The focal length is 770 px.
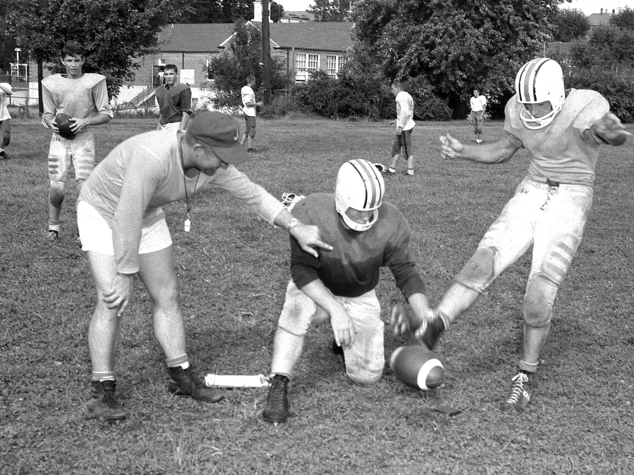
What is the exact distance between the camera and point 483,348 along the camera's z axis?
6.21 m

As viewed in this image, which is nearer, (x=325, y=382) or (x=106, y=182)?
(x=106, y=182)

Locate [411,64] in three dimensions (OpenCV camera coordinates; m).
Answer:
(5.30, -9.70, 42.94)

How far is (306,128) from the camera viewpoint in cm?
3143

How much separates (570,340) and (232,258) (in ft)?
13.0

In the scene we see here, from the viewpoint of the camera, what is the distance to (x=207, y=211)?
11.5 metres

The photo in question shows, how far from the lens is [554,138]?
5366mm

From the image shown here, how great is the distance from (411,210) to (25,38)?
1146 inches

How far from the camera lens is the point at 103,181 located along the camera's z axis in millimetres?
4662

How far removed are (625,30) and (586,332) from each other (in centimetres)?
8204

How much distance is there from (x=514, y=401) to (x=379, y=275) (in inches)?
80.6

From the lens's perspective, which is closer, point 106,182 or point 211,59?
point 106,182

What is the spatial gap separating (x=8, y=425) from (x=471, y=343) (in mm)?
3558

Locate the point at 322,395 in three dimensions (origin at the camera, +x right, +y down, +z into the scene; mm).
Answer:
(39, 1085, 5262)

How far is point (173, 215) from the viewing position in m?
11.1

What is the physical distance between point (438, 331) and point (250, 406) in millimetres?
1323

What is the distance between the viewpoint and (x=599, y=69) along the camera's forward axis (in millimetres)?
48980

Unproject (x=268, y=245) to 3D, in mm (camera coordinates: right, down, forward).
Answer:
(-596, 98, 9455)

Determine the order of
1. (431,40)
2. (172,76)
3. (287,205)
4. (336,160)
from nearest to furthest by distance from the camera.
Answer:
(287,205)
(172,76)
(336,160)
(431,40)

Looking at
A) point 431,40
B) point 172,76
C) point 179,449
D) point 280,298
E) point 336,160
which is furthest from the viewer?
point 431,40

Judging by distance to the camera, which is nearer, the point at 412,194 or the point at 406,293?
the point at 406,293

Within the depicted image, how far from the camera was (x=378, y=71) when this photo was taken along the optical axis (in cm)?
4448

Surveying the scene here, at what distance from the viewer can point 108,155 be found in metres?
4.72
